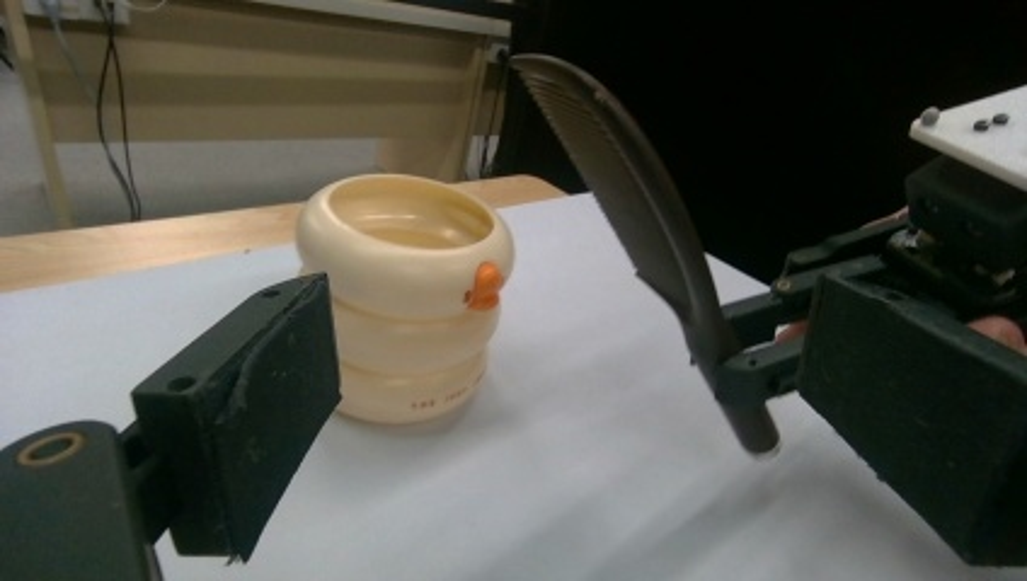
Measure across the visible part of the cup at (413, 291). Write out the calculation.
Actual size ≈ 12.6 cm
Edges: (390, 174), (438, 414)
Apparent size = √((438 - 390)² + (414 - 174)²) = 245 px
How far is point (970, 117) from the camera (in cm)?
18.6
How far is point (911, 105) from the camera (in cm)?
92.3
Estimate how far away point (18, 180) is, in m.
1.67
